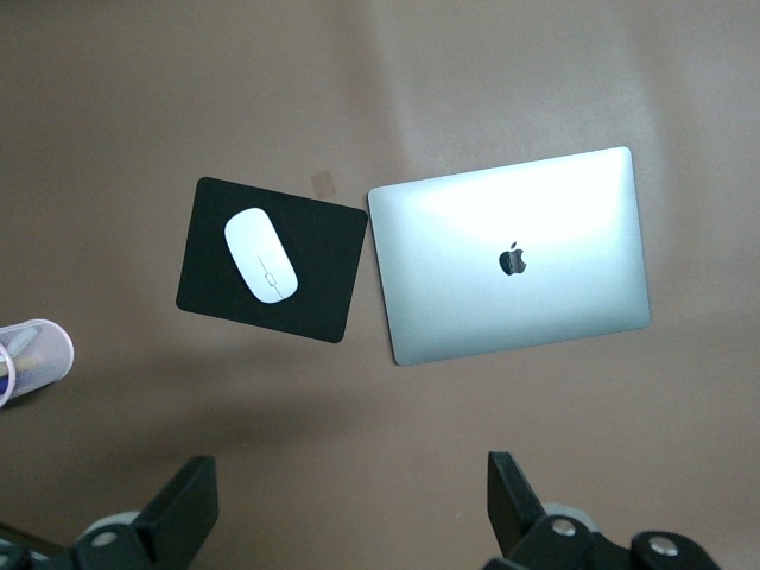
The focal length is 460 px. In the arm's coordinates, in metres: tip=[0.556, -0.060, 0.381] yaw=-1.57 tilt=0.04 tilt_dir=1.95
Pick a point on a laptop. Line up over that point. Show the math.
Laptop: at (505, 258)
Where the gripper would land: (388, 309)
Error right in the image ≈ 0.136 m
Error up in the image ≈ 0.057 m
Image right, in the arm's axes = (cos(yaw), sin(yaw)) = (cos(-1.57), sin(-1.57)) = (0.001, -1.000)
Image up, in the arm's axes = (-sin(yaw), cos(yaw)) = (1.000, 0.001)
Move = error right × image right + error up × image up = 0.136 × (0.001, -1.000) + 0.057 × (1.000, 0.001) = (0.057, -0.136) m
Goal = tip + move = (0.556, -0.060) + (0.057, -0.136) = (0.613, -0.196) m
Length of the move = √(0.057² + (-0.136)²) = 0.147 m
Lined up to begin with (within 0.02 m)? 0.147 ≥ 0.02, so no
